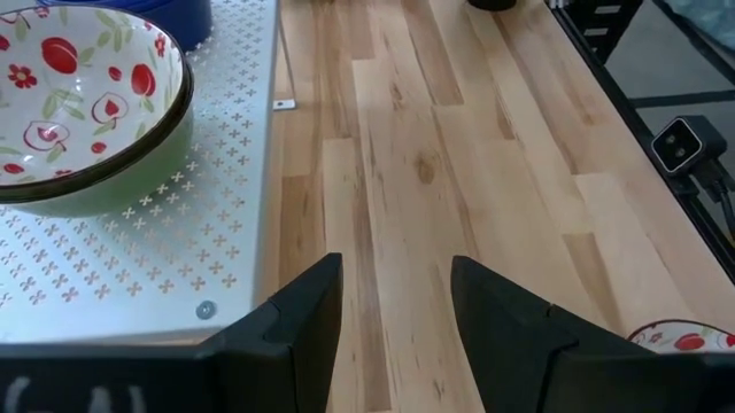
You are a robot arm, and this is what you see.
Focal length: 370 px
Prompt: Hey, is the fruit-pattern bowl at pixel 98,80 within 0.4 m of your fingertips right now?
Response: Yes

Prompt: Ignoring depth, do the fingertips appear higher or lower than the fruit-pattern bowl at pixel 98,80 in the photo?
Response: Lower

